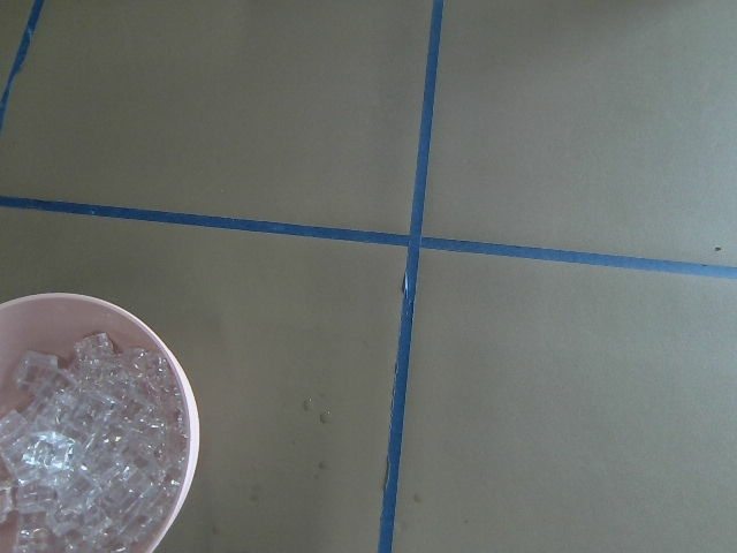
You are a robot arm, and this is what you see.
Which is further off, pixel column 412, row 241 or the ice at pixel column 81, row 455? pixel column 412, row 241
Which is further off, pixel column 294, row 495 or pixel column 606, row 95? pixel column 606, row 95
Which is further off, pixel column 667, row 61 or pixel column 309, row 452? pixel column 667, row 61
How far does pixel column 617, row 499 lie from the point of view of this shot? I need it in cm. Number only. 41.2
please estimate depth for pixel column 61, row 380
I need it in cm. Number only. 40.3
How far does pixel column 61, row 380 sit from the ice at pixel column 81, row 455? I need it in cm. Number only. 6.3
